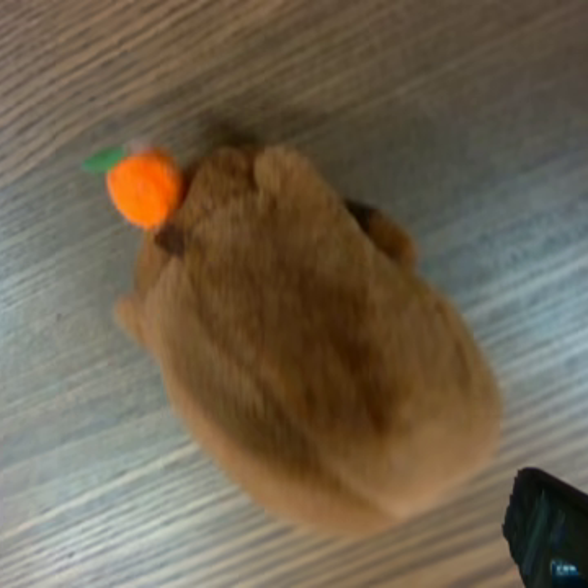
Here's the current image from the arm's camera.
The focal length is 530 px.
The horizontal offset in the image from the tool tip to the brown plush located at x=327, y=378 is 17 millimetres right.
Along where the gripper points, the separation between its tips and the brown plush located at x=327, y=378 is 40 millimetres.
